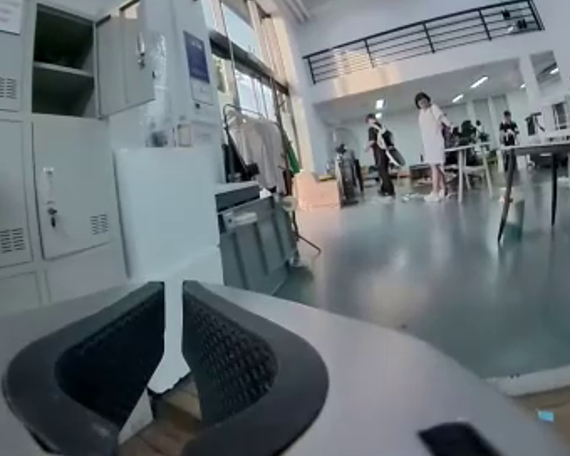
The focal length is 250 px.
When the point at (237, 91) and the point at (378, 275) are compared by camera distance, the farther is the point at (237, 91).
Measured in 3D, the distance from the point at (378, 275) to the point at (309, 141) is 3.59 meters.
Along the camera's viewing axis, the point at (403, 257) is 2.35 meters out.
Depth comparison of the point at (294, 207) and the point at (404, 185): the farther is the point at (404, 185).
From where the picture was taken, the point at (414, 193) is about 4.93 meters away.
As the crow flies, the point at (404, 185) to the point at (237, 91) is 3.88 meters.
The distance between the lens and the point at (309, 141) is 5.06 meters.
